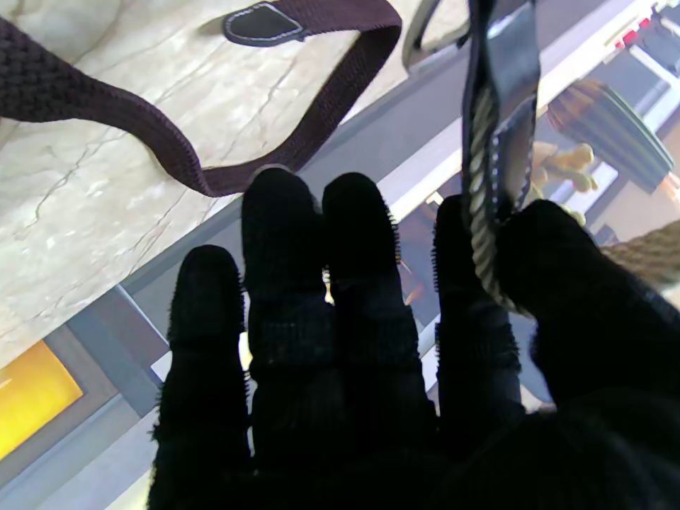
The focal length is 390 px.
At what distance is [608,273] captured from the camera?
7.0 cm

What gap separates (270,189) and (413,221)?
1.168 feet

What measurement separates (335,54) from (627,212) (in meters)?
0.430

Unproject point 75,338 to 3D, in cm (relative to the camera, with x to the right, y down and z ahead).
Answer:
(-24.4, 7.7, 38.3)

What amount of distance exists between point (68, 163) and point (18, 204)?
0.103 ft

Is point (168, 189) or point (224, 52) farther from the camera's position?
point (168, 189)

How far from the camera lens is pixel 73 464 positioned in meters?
0.347

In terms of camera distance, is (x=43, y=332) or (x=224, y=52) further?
(x=43, y=332)

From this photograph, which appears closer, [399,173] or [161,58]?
[161,58]

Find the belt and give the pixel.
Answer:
(499,141)

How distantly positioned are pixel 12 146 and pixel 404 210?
1.117 ft

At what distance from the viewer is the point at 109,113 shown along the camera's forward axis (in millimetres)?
173

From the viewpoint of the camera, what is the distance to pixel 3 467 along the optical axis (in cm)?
34.1

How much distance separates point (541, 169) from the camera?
0.482m

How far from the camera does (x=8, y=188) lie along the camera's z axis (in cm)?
19.6

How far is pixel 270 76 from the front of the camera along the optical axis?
0.272 m

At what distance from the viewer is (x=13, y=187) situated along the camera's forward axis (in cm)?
19.8

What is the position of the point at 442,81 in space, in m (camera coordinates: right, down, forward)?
(0.138, -0.234, 0.508)
